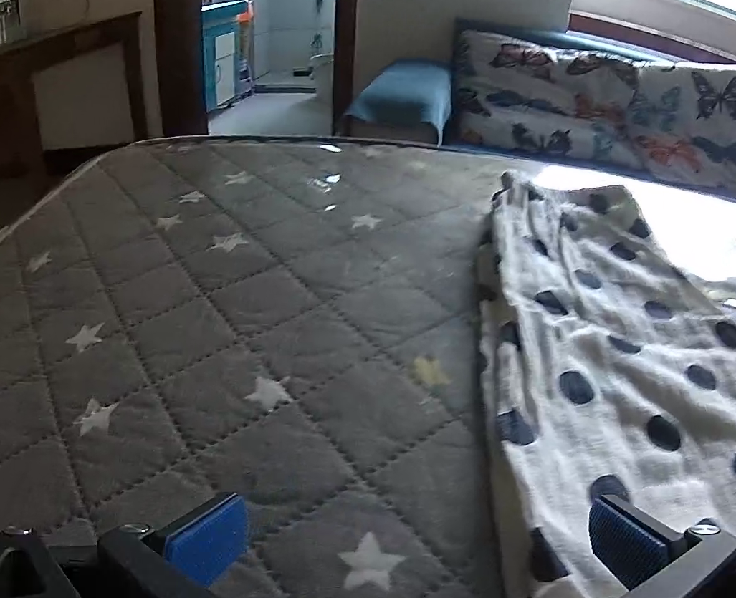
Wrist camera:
how far away is point 268,206 from the camera in this shot
[A] 251 mm
[B] 409 mm
Answer: [B]
how far is it the grey star-quilted table cover near 166,331 to the dark wooden sideboard near 23,79
[A] 479 mm
[B] 905 mm
[C] 1713 mm
Answer: [C]
From the camera's viewpoint, is point 389,470 closer in than the dark wooden sideboard near 23,79?
[A] No
[B] Yes
Answer: [B]
